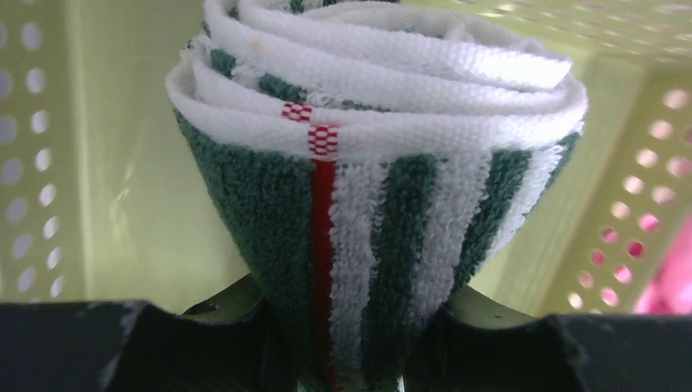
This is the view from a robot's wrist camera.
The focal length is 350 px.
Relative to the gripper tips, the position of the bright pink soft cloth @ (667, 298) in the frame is lower.
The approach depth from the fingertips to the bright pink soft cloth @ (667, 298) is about 1 centimeter.
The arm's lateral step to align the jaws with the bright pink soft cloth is 19 centimeters to the right.
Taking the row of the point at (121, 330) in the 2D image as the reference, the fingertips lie above it.
